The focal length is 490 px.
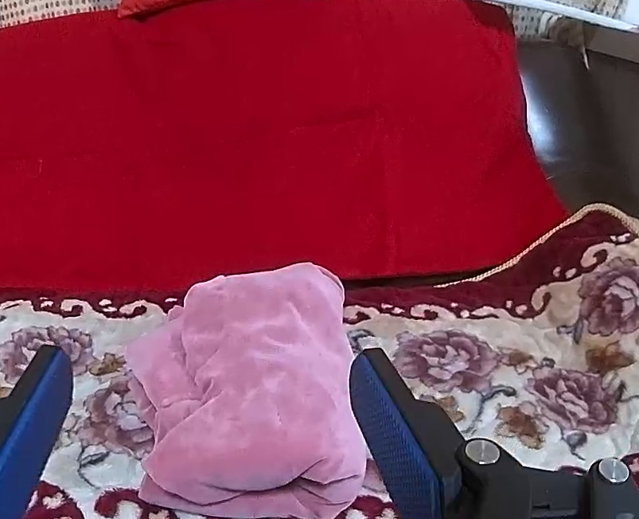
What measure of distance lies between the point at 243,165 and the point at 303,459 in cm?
56.5

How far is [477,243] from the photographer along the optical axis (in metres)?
0.818

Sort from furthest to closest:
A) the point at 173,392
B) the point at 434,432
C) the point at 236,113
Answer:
the point at 236,113
the point at 173,392
the point at 434,432

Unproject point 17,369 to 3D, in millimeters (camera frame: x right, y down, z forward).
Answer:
(-383, 154, 537)

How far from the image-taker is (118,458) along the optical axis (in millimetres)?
434

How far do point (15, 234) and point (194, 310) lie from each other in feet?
1.592

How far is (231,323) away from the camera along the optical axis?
0.490 meters

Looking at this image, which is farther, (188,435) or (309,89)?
(309,89)

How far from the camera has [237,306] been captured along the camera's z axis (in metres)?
0.508

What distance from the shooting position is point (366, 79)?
2.721 ft

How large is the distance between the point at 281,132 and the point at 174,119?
7.52 inches

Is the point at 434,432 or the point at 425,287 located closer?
the point at 434,432

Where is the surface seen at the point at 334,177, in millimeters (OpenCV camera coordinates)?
(27, -136, 815)

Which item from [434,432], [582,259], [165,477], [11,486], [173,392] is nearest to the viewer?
[11,486]

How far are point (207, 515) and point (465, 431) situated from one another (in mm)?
281

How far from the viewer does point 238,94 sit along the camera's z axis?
813mm

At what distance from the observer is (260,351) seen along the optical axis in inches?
18.13

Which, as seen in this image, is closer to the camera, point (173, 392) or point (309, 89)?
point (173, 392)

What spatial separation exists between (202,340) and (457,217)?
521 millimetres

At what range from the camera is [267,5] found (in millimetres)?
813

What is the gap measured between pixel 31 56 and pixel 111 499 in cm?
83.6

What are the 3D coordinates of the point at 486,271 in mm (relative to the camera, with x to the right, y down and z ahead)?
(290, 24, 809)

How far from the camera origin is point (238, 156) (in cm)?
81.0
